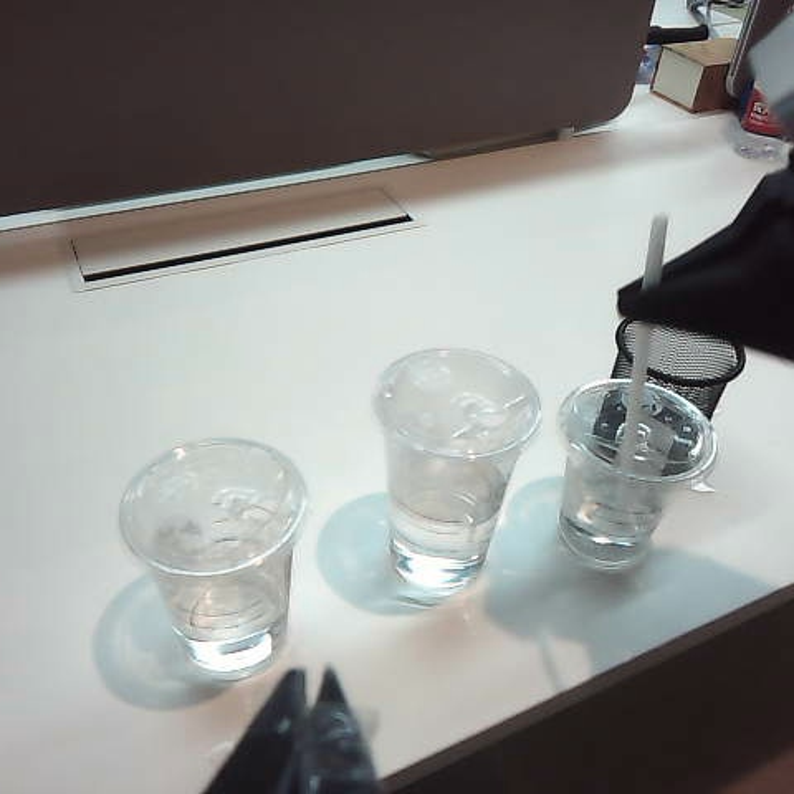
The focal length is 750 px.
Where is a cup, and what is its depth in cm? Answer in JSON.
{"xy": [210, 513], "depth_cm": 38.8}
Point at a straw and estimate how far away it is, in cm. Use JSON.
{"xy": [655, 252], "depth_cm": 36.7}
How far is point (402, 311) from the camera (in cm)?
75.2
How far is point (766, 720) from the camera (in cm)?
120.7
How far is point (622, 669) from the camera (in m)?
0.470
